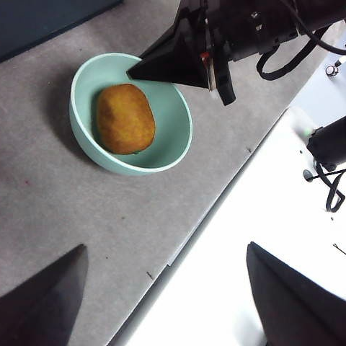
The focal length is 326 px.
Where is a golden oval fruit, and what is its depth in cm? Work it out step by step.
Location: (125, 119)
Opposite edges: (112, 85), (135, 152)
Size in pixels = sqrt((135 - 112)^2 + (152 - 85)^2) = 71 px
Actual size ≈ 6.8 cm
Depth = focal length * actual size / size in pixels = 326 * 6.8 / 71 = 31.2 cm
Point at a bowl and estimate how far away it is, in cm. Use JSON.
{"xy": [85, 138], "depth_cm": 26.7}
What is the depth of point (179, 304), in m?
0.318
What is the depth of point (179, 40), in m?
0.296
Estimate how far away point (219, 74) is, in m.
0.299
